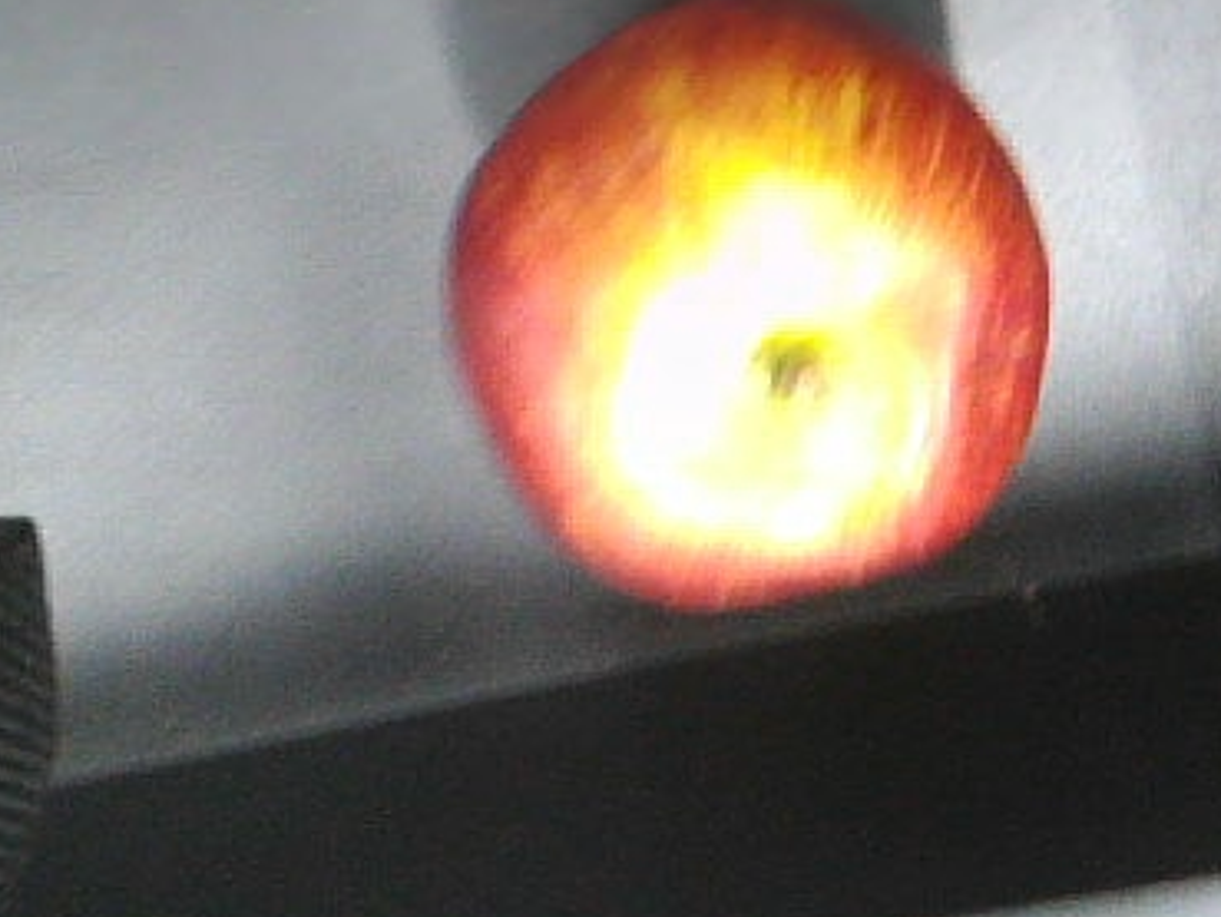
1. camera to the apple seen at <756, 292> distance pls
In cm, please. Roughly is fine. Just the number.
17
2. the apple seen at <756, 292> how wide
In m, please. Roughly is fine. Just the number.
0.07
